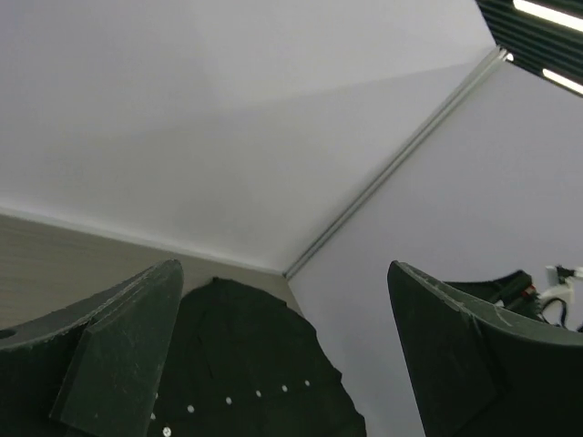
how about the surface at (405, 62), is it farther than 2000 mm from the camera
No.
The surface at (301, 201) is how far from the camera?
Estimated at 1063 mm.
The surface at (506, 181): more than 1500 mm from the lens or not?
No.
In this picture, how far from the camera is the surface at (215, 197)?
917 mm from the camera.
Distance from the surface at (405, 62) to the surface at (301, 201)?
Around 458 mm.
